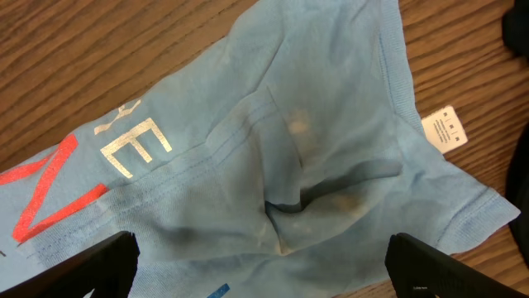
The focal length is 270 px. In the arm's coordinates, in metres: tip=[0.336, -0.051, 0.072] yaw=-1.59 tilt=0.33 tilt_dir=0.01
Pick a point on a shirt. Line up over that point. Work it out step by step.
Shirt: pixel (281, 175)
Going straight down, the gripper lands at: (263, 197)
Error right in the picture: about 0.011 m
Error up in the picture: about 0.012 m
Picture right, in the arm's axes = (cos(yaw), sin(yaw)) = (cos(-1.59), sin(-1.59)) = (-0.019, -1.000)
Picture up, in the arm's axes = (-sin(yaw), cos(yaw)) = (1.000, -0.019)
Move = error right * picture right + error up * picture up = 0.011 * (-0.019, -1.000) + 0.012 * (1.000, -0.019) = (0.012, -0.011) m
Target = tip + move = (0.336, -0.051) + (0.012, -0.011) = (0.348, -0.062) m
Distance to move = sqrt(0.012^2 + (-0.011)^2) = 0.016 m
Lined up to begin with (within 0.02 m)? 0.016 < 0.02, so yes
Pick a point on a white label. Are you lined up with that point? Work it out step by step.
White label: pixel (445, 130)
Going straight down, the gripper lands at: (263, 197)
Error right in the picture: about 0.116 m
Error up in the picture: about 0.039 m
Picture right, in the arm's axes = (cos(yaw), sin(yaw)) = (cos(-1.59), sin(-1.59)) = (-0.019, -1.000)
Picture up, in the arm's axes = (-sin(yaw), cos(yaw)) = (1.000, -0.019)
Move = error right * picture right + error up * picture up = 0.116 * (-0.019, -1.000) + 0.039 * (1.000, -0.019) = (0.037, -0.117) m
Target = tip + move = (0.336, -0.051) + (0.037, -0.117) = (0.373, -0.168) m
Distance to move = sqrt(0.037^2 + (-0.117)^2) = 0.123 m
Lined up (within 0.02 m)? 0.123 >= 0.02, so no
